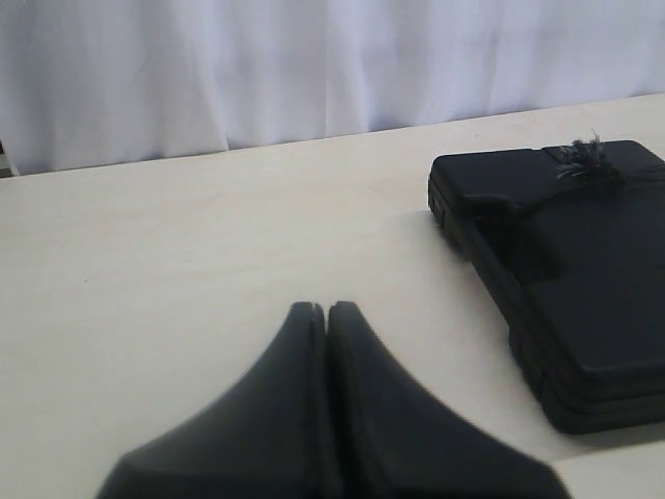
Question: Find the distance between the surface at (x=564, y=84) and the camera.
Answer: It's about 75.4 centimetres away.

Question: How far are the surface at (x=448, y=324) and the surface at (x=564, y=84) from each other?
Answer: I get 52.3 centimetres.

Question: Please tell me whether the surface at (x=19, y=74) or the surface at (x=47, y=356) is farther from the camera.
Answer: The more distant is the surface at (x=19, y=74).

Question: In this picture, how far from the camera is the surface at (x=420, y=158)?
Answer: It's 63.8 centimetres away.

Question: How much farther off is the surface at (x=440, y=92) than the surface at (x=448, y=324)?
Answer: The gap is 31.6 centimetres.

Question: Guess how far the surface at (x=414, y=116) is from the lens.
Answer: The camera is 72.0 centimetres from the surface at (x=414, y=116).

Question: Estimate how far the surface at (x=414, y=116) lies from the surface at (x=19, y=74) in the physical scene.
Answer: About 48.4 centimetres, straight-line.

